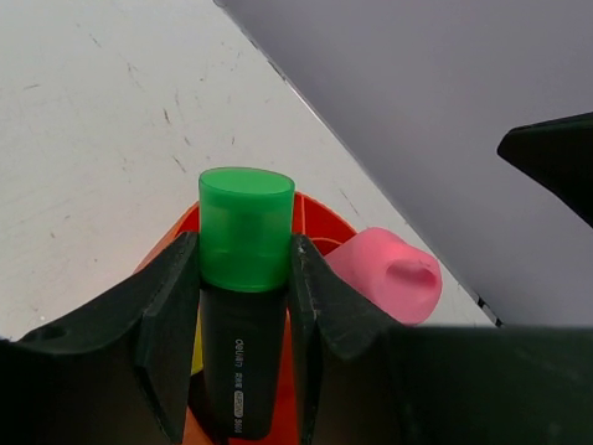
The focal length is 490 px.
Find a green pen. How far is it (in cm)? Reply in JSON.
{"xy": [245, 202], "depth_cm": 12.4}
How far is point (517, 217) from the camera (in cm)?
49.7
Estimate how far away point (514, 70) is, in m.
0.444
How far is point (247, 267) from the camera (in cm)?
12.9
